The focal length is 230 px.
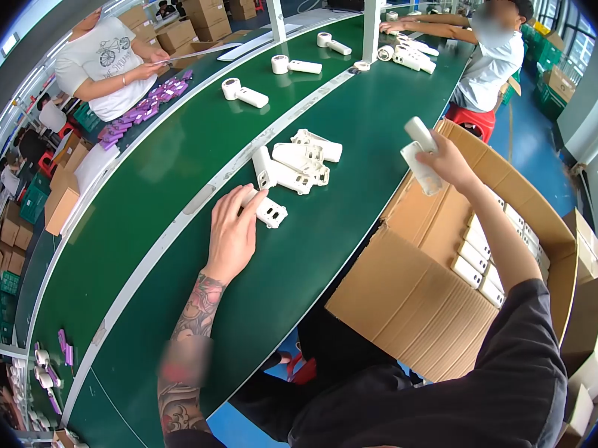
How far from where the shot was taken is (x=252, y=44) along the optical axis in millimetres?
775

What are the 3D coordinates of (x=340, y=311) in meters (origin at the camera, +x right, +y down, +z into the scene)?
(0.080, 0.170, 0.419)

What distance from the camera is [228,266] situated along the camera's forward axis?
35.1cm

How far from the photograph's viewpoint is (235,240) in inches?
14.04

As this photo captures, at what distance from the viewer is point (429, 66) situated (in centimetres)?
59.9

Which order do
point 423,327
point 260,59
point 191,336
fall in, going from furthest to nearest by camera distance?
point 260,59, point 423,327, point 191,336

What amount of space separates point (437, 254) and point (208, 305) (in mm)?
526

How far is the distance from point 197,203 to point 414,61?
85.5 cm

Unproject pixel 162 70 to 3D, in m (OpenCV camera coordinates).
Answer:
(-2.053, -2.336, 2.427)

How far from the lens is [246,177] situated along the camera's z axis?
47.2 cm

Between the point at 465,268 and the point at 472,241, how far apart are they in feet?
0.264

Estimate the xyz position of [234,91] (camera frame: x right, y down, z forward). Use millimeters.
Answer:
(-191, -394, 582)

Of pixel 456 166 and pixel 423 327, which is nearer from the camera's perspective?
pixel 456 166

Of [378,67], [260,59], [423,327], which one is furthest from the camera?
[260,59]

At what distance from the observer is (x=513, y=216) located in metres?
0.486

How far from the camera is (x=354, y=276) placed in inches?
16.31

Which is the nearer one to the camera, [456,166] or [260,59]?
[456,166]

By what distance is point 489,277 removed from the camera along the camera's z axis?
0.435 metres

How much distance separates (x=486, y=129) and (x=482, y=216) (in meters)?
1.139

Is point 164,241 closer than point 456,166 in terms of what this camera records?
No

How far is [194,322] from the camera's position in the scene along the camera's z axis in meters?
0.304

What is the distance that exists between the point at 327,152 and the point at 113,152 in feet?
2.484

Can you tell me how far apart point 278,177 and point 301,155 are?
0.071 meters
